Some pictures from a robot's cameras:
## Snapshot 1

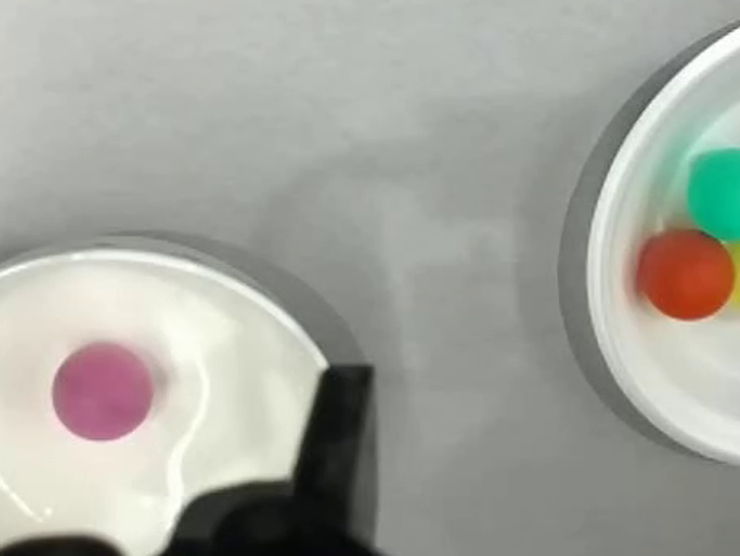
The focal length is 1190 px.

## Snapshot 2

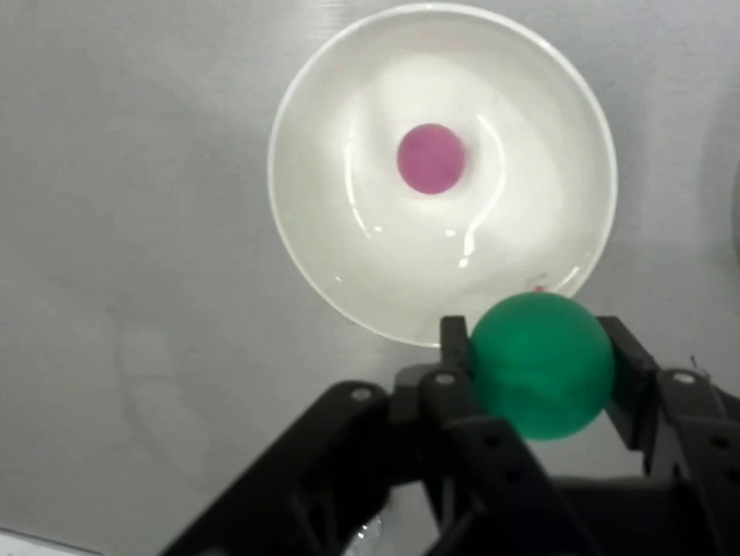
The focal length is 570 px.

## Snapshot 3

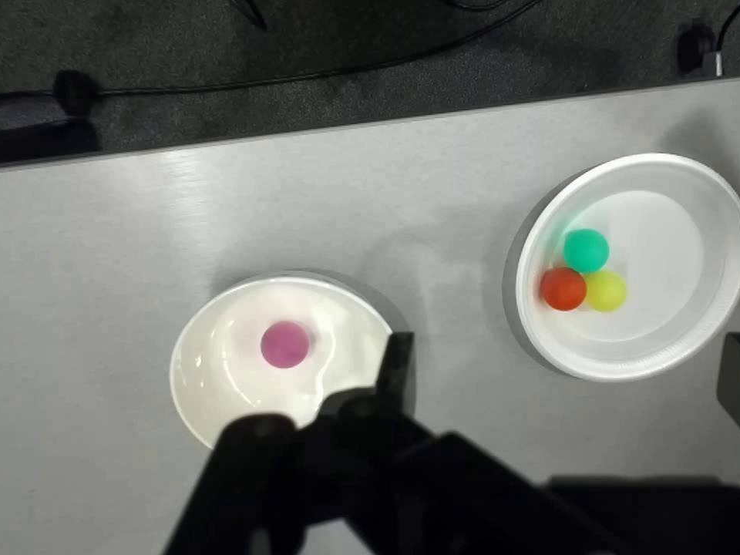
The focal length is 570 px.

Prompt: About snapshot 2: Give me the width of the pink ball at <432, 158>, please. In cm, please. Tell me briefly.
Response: Somewhere near 3.9 cm.

